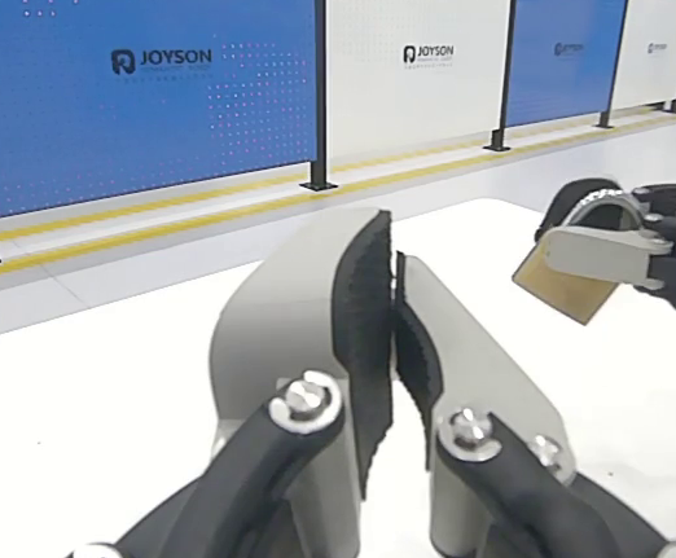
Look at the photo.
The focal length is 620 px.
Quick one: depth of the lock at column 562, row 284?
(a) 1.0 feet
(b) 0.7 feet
a
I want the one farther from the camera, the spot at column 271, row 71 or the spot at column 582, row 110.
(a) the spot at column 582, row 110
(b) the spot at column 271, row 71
a
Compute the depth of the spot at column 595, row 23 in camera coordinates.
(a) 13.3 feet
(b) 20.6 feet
a
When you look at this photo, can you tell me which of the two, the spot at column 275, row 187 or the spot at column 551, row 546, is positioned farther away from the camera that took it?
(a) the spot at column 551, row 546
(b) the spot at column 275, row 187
b
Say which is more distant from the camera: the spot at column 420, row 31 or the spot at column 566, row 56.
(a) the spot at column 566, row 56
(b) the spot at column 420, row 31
a
